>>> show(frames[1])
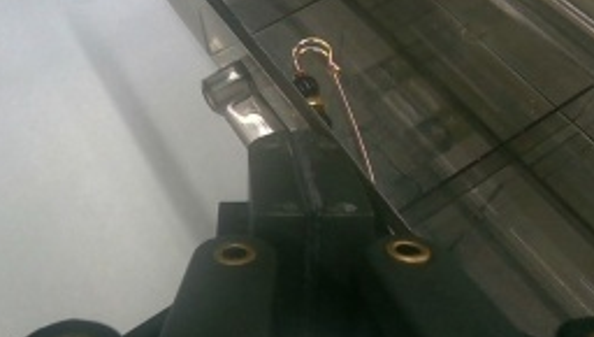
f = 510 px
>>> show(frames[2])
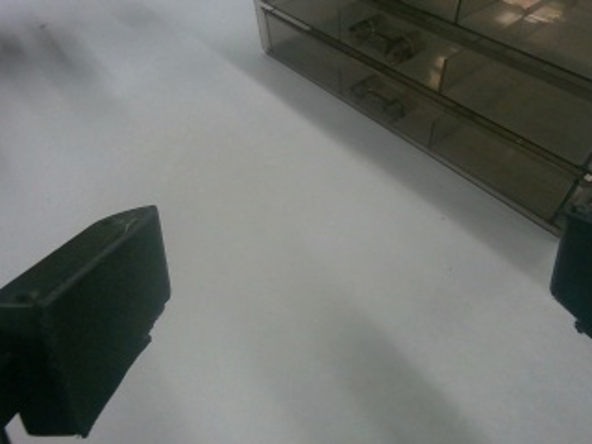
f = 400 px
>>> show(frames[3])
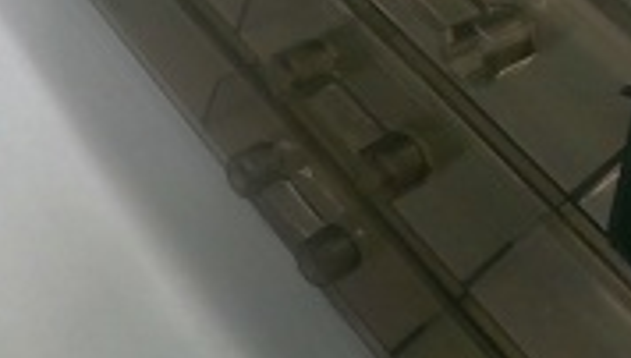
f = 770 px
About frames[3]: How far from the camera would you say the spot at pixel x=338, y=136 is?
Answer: 16 centimeters.
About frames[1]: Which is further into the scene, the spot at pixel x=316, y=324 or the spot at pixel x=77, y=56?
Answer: The spot at pixel x=77, y=56.
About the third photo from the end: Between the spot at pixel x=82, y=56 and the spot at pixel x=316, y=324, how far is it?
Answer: 20 centimeters.
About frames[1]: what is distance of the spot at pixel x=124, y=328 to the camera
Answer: 17 centimeters.
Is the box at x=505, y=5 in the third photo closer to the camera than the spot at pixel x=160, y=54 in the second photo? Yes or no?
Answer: Yes.
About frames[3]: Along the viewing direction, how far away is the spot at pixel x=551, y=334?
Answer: 14 centimeters.
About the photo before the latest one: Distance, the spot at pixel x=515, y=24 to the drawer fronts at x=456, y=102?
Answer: 4 centimeters.
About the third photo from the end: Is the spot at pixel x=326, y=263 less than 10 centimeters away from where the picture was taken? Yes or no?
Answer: Yes.
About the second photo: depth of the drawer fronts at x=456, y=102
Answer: 18 centimeters.
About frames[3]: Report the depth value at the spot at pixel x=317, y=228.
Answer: 17 centimeters.
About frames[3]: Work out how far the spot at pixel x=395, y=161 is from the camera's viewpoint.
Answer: 14 centimeters.
